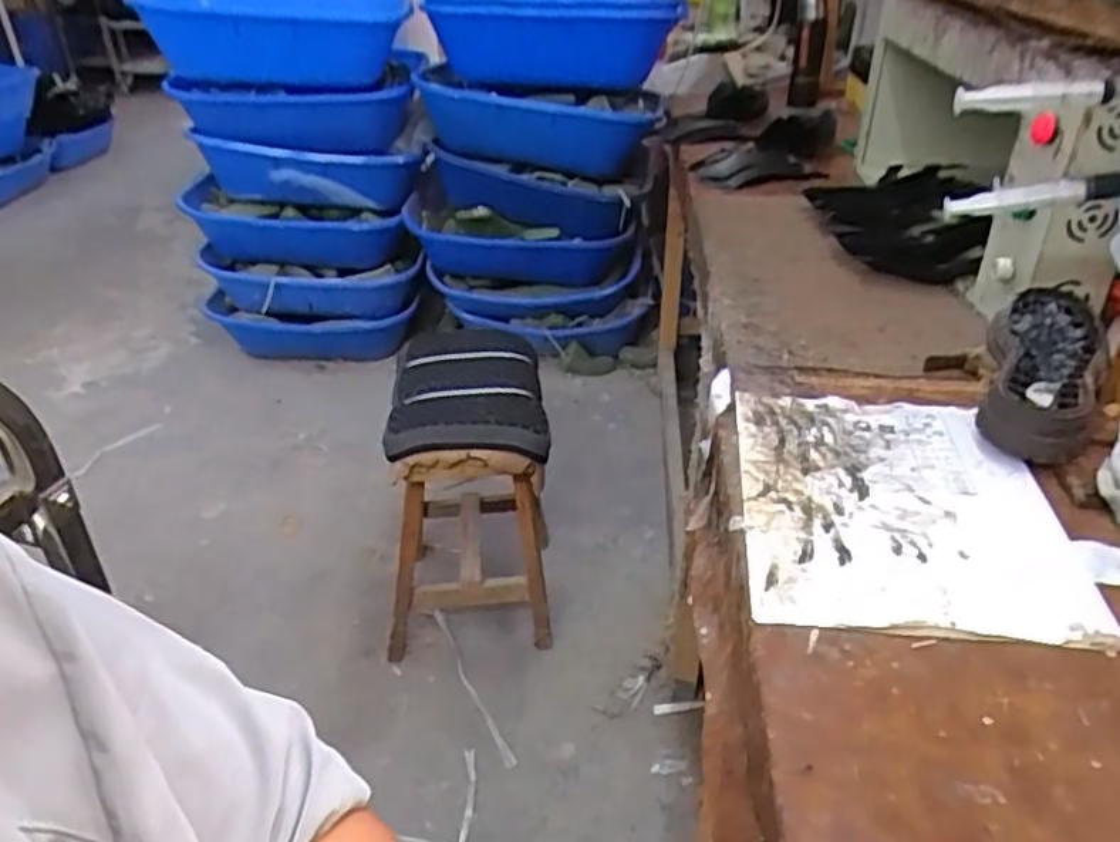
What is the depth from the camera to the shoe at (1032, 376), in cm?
76.4
